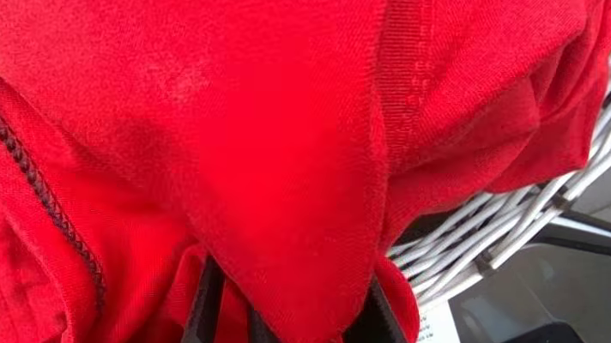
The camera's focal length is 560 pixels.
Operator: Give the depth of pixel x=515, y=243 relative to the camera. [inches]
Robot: 10.5 in
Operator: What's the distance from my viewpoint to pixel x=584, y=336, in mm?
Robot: 476 mm
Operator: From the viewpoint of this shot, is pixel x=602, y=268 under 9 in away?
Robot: no
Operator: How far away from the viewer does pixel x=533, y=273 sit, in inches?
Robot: 16.7 in
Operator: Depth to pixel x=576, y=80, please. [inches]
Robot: 6.3 in
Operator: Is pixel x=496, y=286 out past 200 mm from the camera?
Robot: yes
